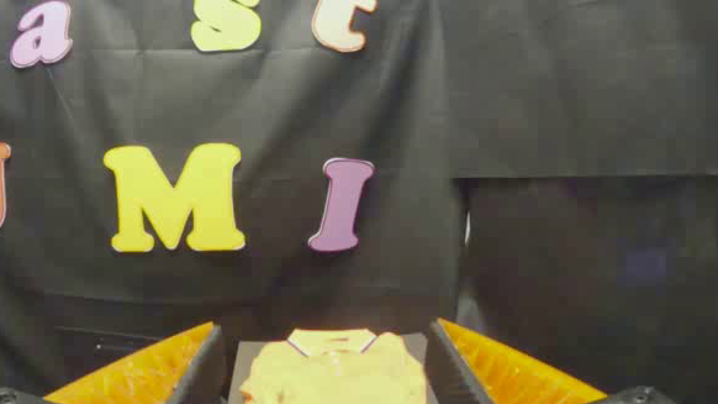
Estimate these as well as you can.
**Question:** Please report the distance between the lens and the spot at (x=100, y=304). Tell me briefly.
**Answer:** Estimated at 90.0 cm.

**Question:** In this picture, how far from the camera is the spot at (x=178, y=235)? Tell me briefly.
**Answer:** Looks like 93.2 cm.

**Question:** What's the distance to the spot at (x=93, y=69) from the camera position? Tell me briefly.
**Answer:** 81.8 cm.

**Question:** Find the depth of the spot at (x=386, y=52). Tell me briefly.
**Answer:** 103.4 cm.

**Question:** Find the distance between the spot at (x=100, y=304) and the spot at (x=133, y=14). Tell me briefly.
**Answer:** The distance is about 92.6 cm.

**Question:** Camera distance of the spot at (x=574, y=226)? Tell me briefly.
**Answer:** Its depth is about 71.9 cm.

